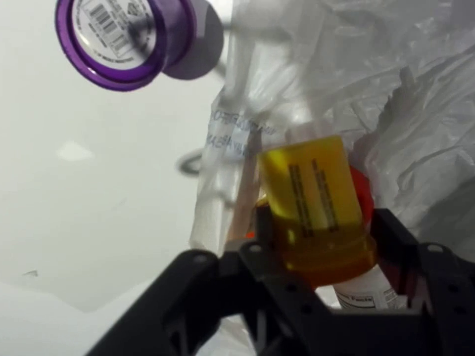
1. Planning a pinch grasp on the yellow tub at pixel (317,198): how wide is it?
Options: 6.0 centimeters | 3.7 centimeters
3.7 centimeters
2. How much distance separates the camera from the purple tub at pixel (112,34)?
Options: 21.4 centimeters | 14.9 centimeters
14.9 centimeters
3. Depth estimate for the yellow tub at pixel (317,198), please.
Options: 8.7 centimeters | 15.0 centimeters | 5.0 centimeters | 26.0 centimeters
15.0 centimeters
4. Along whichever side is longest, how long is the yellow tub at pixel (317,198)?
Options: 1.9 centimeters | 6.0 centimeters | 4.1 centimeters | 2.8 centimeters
6.0 centimeters
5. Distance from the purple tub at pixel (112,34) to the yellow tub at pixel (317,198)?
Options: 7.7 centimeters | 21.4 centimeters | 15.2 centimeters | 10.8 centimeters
10.8 centimeters
